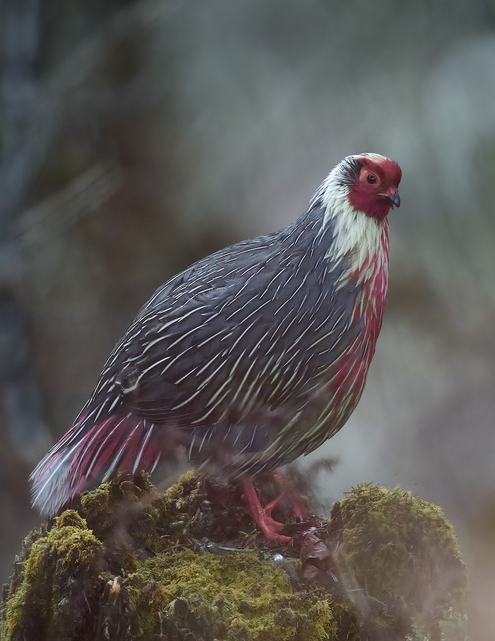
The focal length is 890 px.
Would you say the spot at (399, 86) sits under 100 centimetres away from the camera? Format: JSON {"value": true}
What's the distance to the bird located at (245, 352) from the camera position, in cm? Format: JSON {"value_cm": 71.8}
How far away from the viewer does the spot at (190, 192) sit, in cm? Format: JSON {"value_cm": 90.7}
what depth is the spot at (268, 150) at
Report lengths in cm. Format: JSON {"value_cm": 88.0}
